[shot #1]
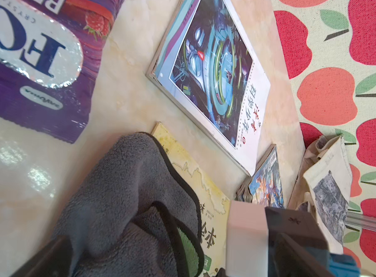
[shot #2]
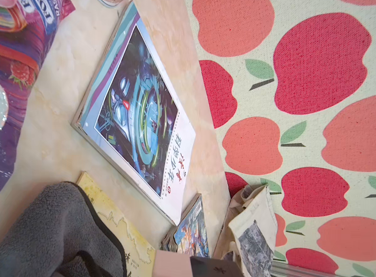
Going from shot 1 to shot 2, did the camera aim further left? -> no
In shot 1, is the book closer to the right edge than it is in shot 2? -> yes
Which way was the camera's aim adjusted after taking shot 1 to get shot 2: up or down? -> up
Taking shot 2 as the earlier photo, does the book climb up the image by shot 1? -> yes
